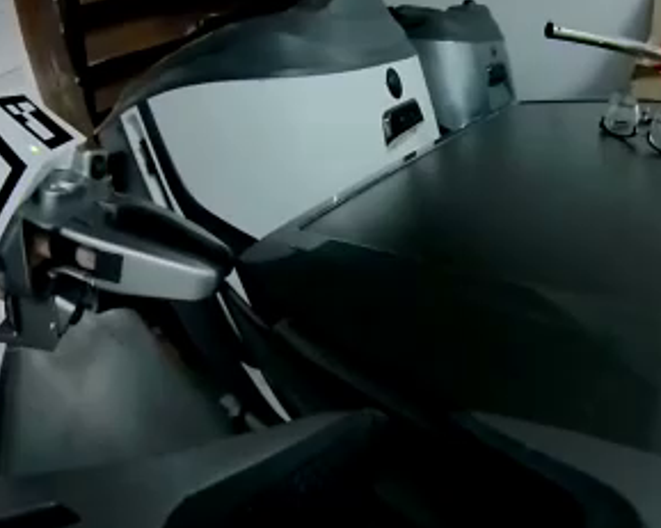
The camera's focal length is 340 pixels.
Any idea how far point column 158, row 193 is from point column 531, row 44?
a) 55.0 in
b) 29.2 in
a
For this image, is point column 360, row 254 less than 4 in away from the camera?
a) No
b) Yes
a
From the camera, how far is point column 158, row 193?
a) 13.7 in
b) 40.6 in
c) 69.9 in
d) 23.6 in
d
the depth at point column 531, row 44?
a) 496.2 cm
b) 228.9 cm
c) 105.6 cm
c
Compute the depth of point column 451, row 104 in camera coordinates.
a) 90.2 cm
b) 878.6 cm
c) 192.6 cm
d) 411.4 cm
a
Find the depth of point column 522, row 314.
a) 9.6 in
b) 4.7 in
b
